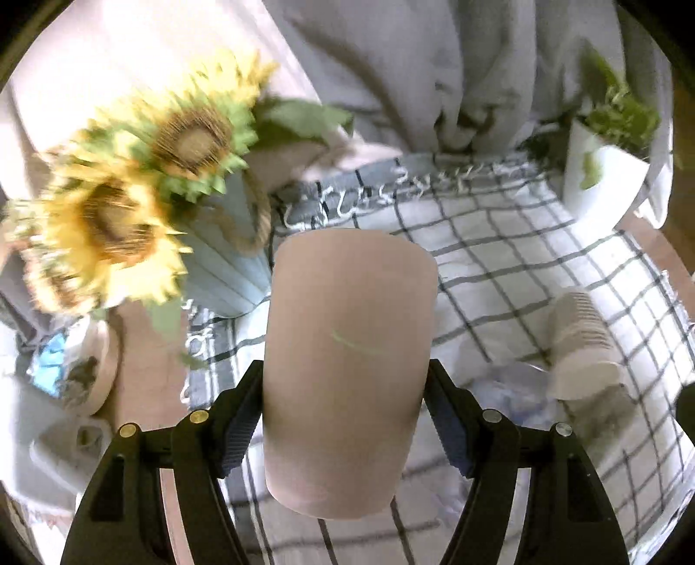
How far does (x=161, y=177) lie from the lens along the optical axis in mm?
99

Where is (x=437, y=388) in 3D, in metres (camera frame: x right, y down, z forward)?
(0.034, 0.035, 0.091)

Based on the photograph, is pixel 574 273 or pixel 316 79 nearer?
pixel 574 273

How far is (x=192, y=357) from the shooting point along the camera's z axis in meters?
0.28

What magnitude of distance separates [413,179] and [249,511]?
0.45 m

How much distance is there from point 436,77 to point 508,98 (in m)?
0.10

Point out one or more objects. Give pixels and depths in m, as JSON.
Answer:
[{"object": "plain pink cup", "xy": [348, 356], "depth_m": 0.084}, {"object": "checked cloth", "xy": [500, 260], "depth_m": 0.277}]

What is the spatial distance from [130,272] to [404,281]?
156 mm

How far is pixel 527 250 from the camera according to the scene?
0.913 feet

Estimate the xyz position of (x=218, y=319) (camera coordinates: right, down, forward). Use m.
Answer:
(-0.157, 0.030, 0.304)

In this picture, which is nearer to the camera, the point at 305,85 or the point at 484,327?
the point at 484,327

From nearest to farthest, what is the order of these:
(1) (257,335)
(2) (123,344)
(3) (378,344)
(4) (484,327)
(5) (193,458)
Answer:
(5) (193,458)
(3) (378,344)
(4) (484,327)
(1) (257,335)
(2) (123,344)

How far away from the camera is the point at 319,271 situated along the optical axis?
8.9cm

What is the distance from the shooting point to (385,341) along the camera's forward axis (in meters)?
0.09

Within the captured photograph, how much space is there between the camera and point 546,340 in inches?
8.34

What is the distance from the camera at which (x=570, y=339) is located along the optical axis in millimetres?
161

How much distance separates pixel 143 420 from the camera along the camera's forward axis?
0.791ft

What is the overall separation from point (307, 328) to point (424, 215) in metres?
0.30
